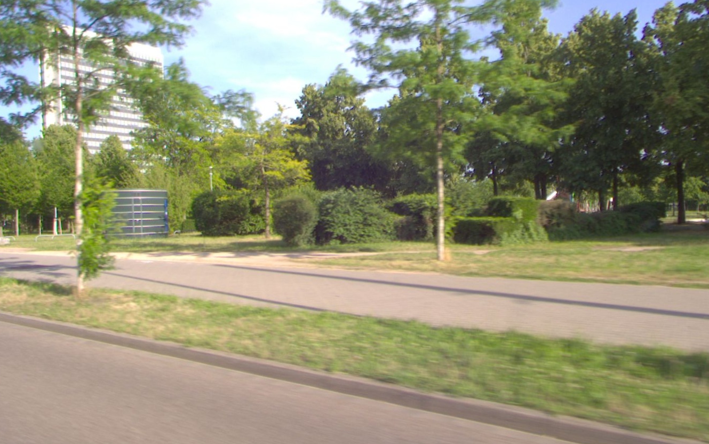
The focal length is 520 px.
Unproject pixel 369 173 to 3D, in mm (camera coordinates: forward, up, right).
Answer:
(47099, 4162, 1358)

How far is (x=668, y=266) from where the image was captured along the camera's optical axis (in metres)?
11.0

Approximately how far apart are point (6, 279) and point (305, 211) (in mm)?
10385

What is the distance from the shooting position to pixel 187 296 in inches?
359

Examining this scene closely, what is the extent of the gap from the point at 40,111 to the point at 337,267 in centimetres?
690

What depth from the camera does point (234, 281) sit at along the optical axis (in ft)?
35.4

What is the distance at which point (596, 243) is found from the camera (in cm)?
1874

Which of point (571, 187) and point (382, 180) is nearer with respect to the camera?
point (571, 187)

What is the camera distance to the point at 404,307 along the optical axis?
7630 millimetres

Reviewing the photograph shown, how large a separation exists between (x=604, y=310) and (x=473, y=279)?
3269 mm

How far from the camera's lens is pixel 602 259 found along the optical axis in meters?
13.0

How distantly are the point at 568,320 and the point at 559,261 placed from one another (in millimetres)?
6520

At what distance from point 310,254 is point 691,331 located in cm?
1288

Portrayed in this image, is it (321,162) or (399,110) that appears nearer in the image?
(399,110)

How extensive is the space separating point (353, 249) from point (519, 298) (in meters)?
10.6

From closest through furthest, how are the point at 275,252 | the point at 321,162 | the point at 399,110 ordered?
the point at 399,110 → the point at 275,252 → the point at 321,162

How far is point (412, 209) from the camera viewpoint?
23.7m

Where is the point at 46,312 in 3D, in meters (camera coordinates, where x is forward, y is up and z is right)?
(7.88, -1.30, -4.60)

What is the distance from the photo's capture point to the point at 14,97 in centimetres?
985

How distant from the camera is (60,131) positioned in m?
75.3

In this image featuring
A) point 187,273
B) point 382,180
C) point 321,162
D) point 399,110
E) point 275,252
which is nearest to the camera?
point 187,273

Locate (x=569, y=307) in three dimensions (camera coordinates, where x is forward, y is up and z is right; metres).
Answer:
(7.30, -1.15, 3.01)

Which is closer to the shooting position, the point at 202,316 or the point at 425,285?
the point at 202,316
